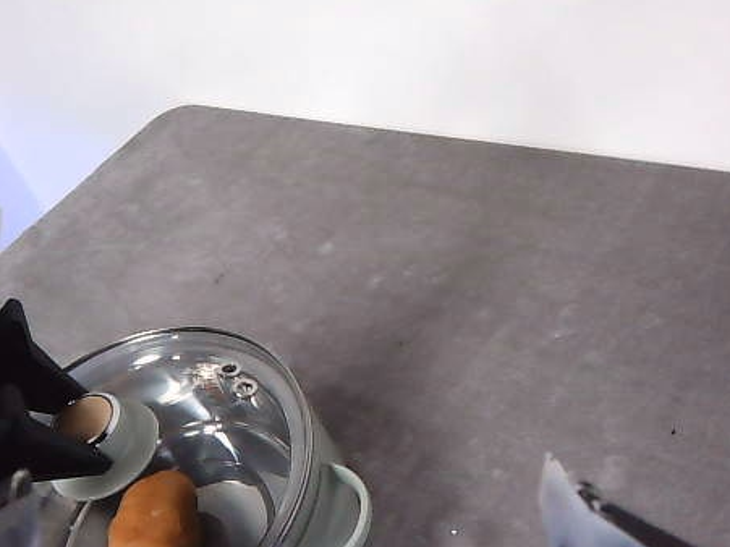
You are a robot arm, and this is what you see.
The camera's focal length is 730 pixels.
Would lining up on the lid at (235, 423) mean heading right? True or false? False
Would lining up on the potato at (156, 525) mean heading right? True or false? False
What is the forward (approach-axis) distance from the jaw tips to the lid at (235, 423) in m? 0.356
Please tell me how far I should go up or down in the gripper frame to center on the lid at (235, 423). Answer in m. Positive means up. -0.166
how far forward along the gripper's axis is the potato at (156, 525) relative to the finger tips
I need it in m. 0.276
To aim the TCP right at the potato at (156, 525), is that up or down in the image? down
